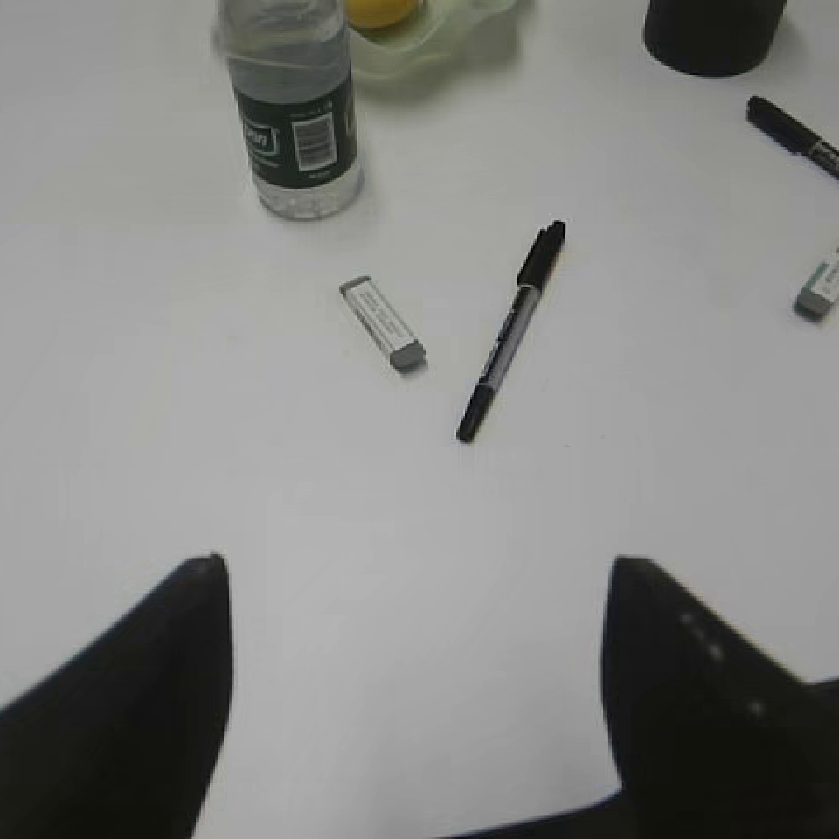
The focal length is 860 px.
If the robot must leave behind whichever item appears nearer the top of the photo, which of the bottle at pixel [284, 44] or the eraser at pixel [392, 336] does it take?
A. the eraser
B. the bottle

A

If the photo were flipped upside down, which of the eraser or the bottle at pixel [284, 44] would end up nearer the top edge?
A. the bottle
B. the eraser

B

